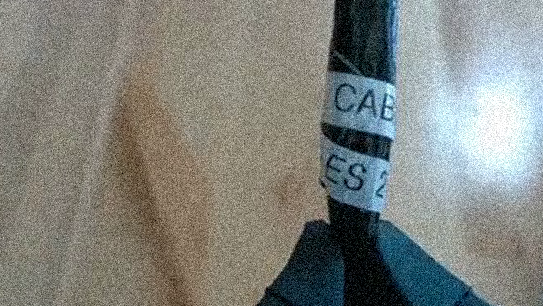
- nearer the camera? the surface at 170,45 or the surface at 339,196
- It looks like the surface at 339,196 is nearer.
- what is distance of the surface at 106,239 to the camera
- 192 millimeters from the camera.
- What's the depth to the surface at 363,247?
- The camera is 90 millimeters from the surface at 363,247.
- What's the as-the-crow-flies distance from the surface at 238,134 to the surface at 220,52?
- They're about 41 millimeters apart.
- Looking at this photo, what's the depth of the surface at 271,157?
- Estimated at 235 millimeters.
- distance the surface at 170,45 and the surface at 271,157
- I get 65 millimeters.
